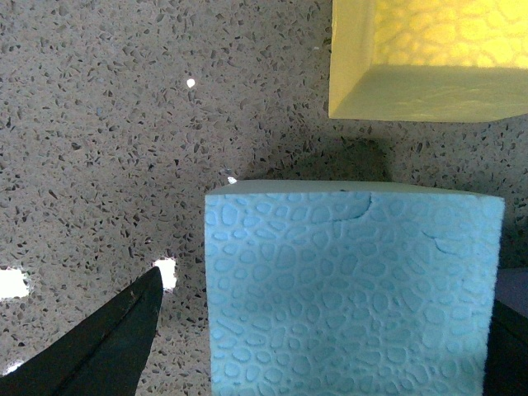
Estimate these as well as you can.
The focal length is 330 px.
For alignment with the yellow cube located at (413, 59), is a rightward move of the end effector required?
Yes.

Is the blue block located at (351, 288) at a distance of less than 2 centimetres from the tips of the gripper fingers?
No.

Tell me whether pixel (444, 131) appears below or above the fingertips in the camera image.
Above.

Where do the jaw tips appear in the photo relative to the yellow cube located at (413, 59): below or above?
Below.

